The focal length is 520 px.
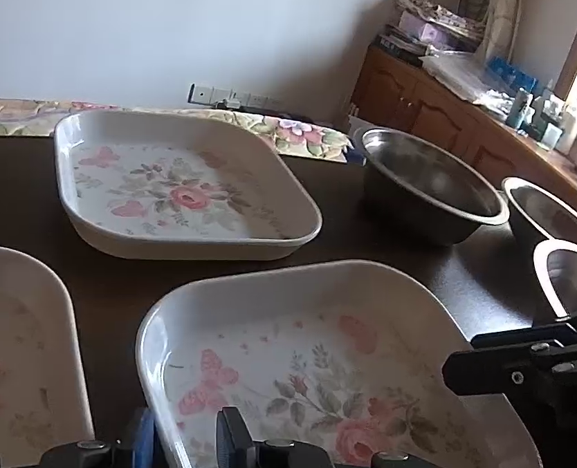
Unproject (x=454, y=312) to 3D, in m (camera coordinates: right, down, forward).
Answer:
(0.105, 0.046, 0.310)

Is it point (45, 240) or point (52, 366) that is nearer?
point (52, 366)

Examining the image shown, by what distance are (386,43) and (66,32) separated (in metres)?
1.330

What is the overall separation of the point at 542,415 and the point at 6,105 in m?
1.277

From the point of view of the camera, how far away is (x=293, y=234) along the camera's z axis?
29.2 cm

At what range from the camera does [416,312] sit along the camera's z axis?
217 mm

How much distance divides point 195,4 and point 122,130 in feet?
5.809

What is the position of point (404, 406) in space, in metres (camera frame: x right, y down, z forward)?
(0.047, 0.066, 0.191)

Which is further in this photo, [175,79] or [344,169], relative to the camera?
[175,79]

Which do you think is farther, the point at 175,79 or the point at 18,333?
the point at 175,79

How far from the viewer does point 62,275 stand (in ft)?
0.729

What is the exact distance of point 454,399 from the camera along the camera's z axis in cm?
19.9

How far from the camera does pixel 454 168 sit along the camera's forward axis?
16.59 inches

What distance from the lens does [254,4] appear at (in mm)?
1958

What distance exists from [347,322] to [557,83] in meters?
2.008

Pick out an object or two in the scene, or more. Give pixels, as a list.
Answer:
- window ledge (569, 173)

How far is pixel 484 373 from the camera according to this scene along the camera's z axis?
0.170 m

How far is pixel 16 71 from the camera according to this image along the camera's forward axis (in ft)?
5.708
